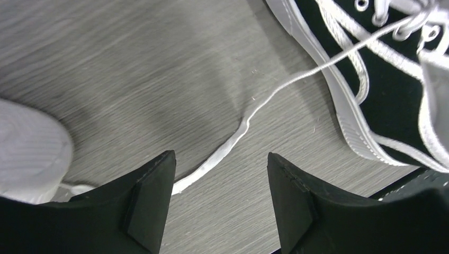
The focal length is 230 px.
The gap from the gripper tips to the shoe located at (388, 84) is around 117 millimeters.
